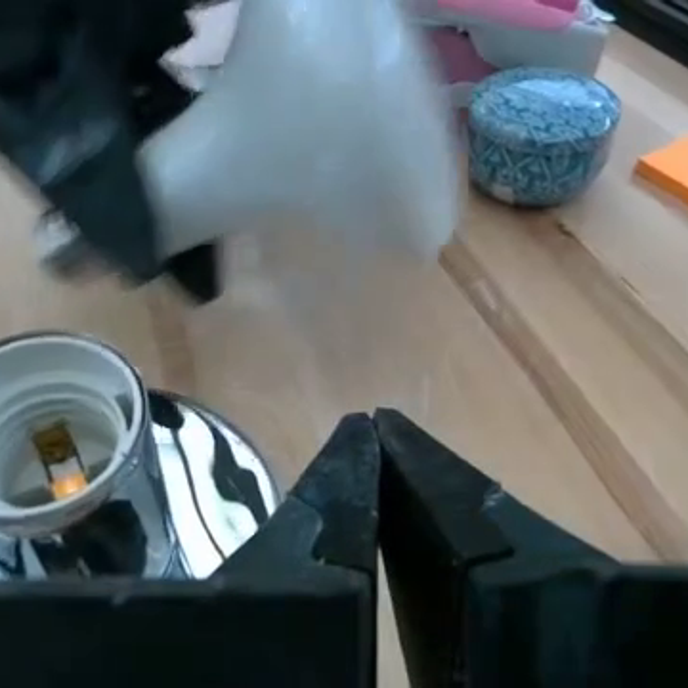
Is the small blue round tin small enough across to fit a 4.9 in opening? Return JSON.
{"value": true}
